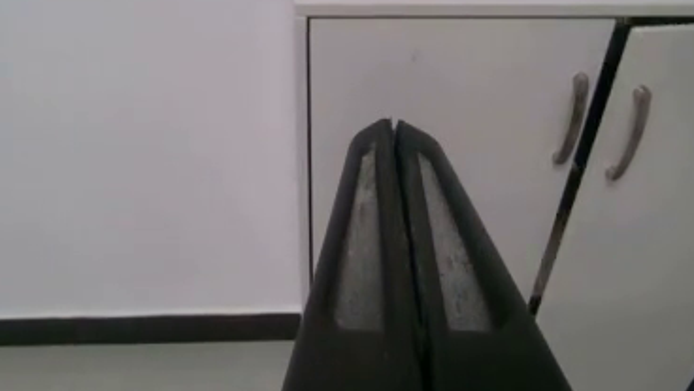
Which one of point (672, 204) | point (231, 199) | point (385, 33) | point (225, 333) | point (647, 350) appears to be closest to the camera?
point (385, 33)

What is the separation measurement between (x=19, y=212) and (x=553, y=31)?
0.719 meters

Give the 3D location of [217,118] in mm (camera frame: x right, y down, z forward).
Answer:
(-159, -95, 756)

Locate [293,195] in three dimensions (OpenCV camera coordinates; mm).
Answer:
(-73, 0, 842)

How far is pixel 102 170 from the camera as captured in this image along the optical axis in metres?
0.795

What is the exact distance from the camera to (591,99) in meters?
0.483

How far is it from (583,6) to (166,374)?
0.818m

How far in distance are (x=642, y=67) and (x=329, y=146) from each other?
0.803 ft

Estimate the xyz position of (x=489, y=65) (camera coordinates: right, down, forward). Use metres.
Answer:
(0.104, -0.096, 0.451)

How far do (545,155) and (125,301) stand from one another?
69.9 cm

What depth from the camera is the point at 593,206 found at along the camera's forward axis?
21.78 inches

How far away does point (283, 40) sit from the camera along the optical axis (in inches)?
27.45

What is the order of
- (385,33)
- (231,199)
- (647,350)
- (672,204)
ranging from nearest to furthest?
(385,33)
(672,204)
(647,350)
(231,199)

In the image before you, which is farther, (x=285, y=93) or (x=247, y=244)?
(x=247, y=244)

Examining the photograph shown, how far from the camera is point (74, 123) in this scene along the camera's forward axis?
2.447 ft

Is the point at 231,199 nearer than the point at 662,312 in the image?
No

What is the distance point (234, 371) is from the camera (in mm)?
985

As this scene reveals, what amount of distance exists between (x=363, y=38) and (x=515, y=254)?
0.889 feet

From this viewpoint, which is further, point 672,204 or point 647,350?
point 647,350

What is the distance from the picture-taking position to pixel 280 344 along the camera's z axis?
1.019 metres

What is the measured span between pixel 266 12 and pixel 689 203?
463 millimetres

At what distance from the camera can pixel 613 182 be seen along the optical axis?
536 mm

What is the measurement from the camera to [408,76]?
1.475 ft
